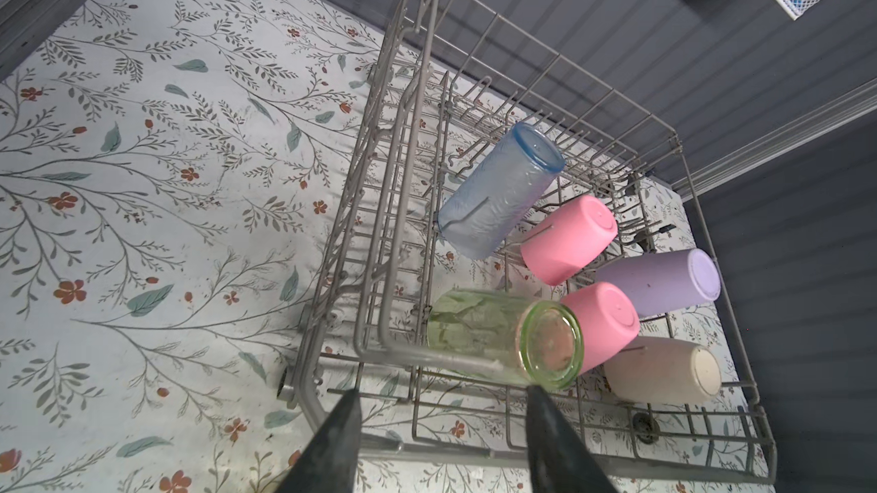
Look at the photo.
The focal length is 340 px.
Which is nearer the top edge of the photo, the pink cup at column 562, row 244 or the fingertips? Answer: the pink cup at column 562, row 244
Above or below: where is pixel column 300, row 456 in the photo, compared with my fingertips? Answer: below
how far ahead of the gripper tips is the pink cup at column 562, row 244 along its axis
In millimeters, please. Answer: 291 millimeters
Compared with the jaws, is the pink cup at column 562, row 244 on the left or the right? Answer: right
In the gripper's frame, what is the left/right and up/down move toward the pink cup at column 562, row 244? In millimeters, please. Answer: 149 millimeters to the right, then 131 millimeters down
